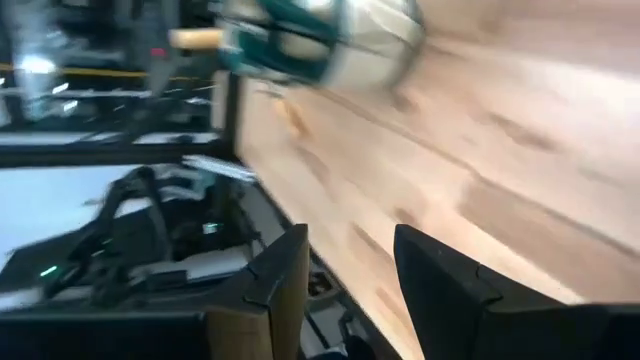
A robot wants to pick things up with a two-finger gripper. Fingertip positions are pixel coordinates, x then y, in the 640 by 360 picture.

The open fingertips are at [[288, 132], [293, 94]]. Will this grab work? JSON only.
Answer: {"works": true}

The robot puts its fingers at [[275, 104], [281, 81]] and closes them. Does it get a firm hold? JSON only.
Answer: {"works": false, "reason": "misses"}

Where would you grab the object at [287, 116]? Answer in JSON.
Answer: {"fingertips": [[285, 128], [295, 99]]}

